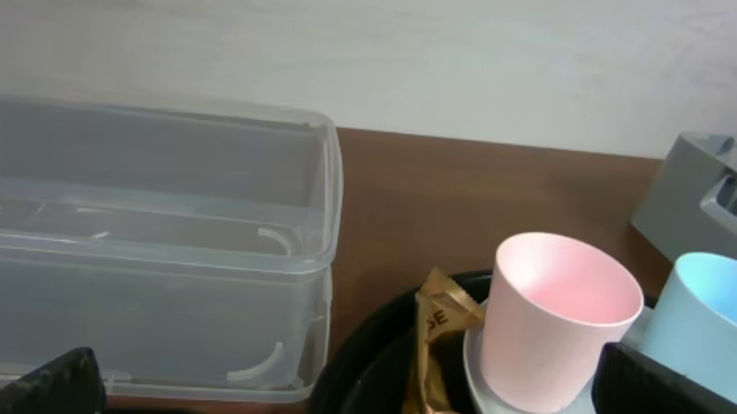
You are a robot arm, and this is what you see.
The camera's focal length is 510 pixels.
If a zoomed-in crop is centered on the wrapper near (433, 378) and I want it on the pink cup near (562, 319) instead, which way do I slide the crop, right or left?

right

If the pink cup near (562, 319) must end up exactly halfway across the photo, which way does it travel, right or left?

left

